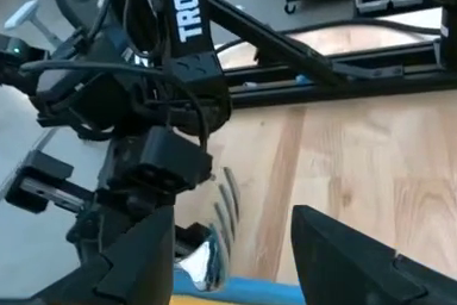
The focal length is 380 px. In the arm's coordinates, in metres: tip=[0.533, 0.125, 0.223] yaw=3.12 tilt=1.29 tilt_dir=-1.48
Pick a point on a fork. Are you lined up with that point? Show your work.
Fork: pixel (226, 211)
Going straight down, the gripper lands: below the image
Offset right in the image ≈ -0.053 m
Offset up in the image ≈ 0.203 m
Image right, in the arm's axes = (cos(yaw), sin(yaw)) = (cos(3.12), sin(3.12)) = (-1.000, 0.022)
Image up, in the arm's axes = (-sin(yaw), cos(yaw)) = (-0.022, -1.000)
Move = offset right × image right + offset up × image up = -0.053 × (-1.000, 0.022) + 0.203 × (-0.022, -1.000) = (0.049, -0.204) m
New position = tip + move = (0.533, 0.125) + (0.049, -0.204) = (0.582, -0.079) m
Length of the move = √(0.049² + (-0.204)²) = 0.210 m
Lined up (within 0.02 m)? 0.210 ≥ 0.02, so no
